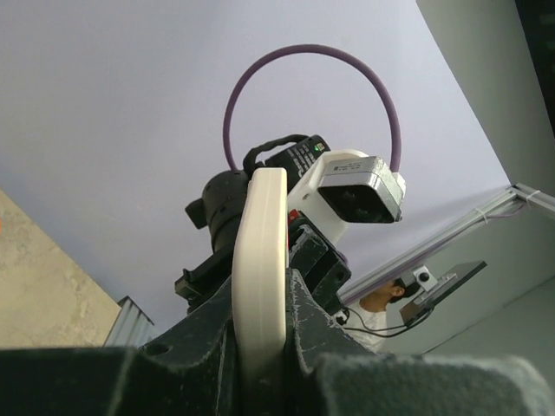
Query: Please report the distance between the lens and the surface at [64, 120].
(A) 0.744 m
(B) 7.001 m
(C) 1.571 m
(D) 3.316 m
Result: (A)
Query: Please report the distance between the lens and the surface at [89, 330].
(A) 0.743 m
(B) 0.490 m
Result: (A)
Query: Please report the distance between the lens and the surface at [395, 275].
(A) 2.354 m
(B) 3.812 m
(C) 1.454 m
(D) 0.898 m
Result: (D)
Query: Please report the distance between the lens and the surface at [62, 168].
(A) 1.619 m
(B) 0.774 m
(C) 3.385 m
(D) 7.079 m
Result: (B)
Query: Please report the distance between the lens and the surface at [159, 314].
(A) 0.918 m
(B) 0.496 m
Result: (A)
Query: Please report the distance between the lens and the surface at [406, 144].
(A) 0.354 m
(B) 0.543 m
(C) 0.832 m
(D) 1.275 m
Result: (C)
